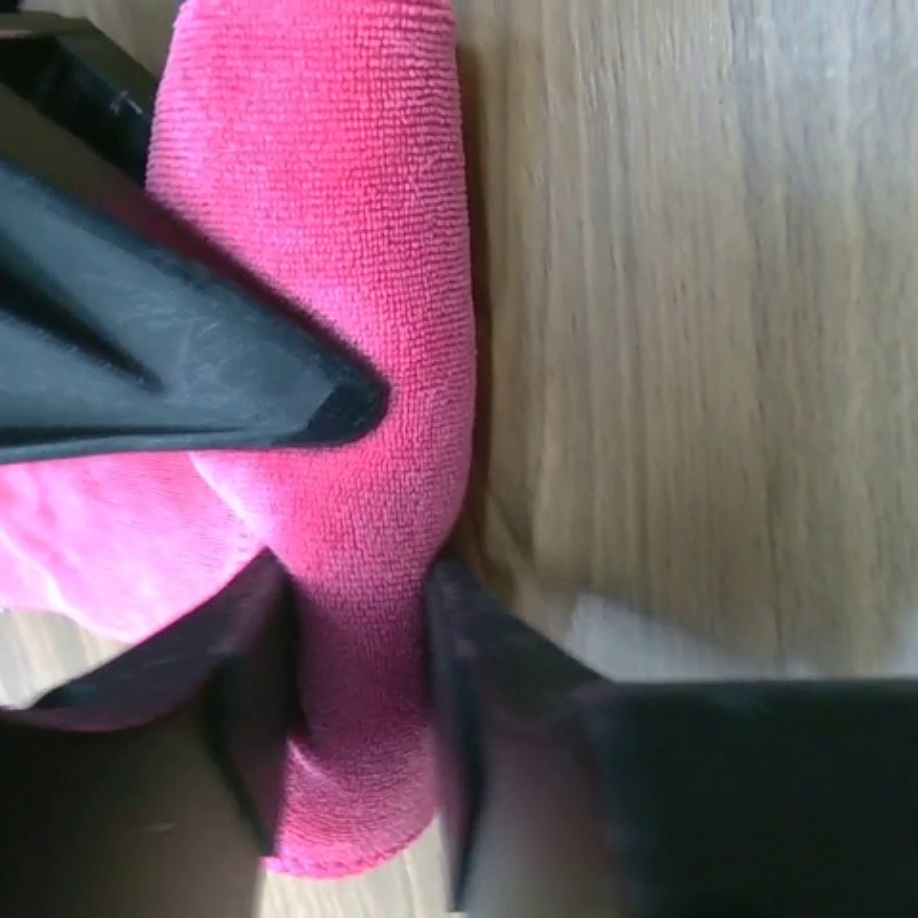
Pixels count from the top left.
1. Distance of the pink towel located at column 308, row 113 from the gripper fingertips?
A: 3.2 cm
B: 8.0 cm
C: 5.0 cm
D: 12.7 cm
B
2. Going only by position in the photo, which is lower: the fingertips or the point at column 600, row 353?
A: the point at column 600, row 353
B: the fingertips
B
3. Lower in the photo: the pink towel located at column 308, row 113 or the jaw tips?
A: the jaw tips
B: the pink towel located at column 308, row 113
A
